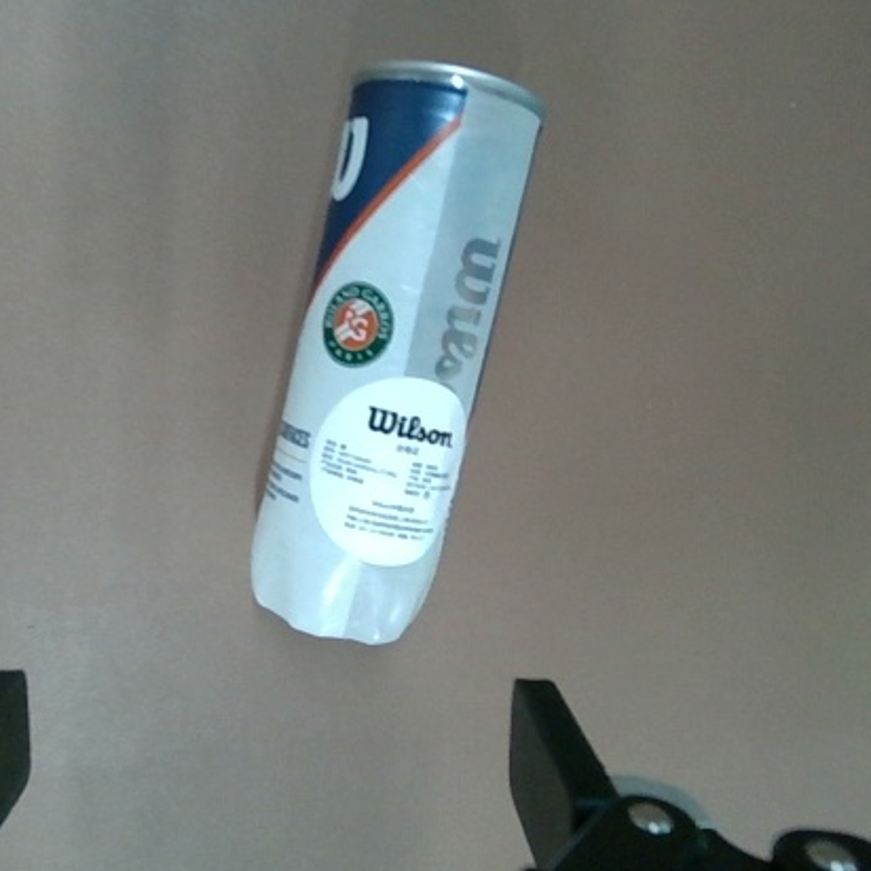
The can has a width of 68 millimeters.
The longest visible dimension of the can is 209 millimeters.
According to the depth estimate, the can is 283 millimeters from the camera.
